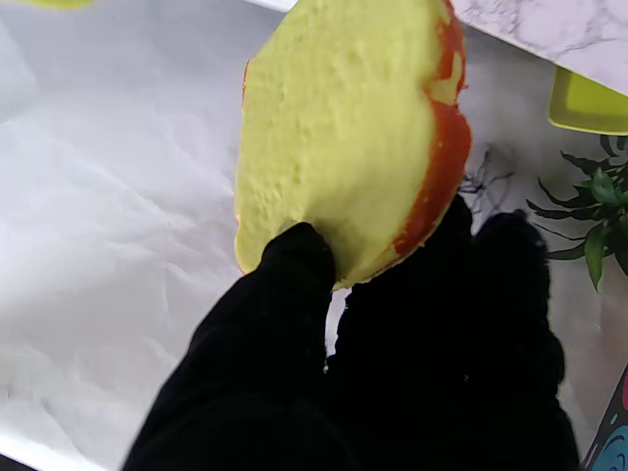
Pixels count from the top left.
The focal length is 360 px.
### Would the surface at [198, 197] be more than 120 centimeters from the camera in this shot? Yes or no?
no

### Of the surface at [414, 170] and the surface at [34, 190], which lies nearer to the camera?
the surface at [414, 170]

### Say the depth of the surface at [48, 70]. (in centimeters) Roughly is fine.
71 centimeters

### How far is the surface at [61, 444] from the surface at [198, 197]? (in centimeters) Roughly is fine.
57 centimeters

